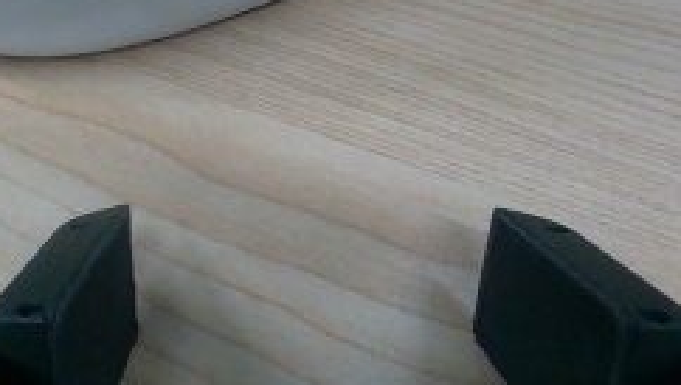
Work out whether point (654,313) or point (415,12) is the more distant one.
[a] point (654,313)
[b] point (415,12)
[b] point (415,12)
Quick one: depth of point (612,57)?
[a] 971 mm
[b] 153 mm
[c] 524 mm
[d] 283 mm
[b] 153 mm
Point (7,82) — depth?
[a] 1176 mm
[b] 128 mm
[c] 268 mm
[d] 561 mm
[b] 128 mm
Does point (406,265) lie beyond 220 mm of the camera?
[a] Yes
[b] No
[b] No
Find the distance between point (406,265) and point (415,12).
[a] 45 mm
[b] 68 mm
[b] 68 mm
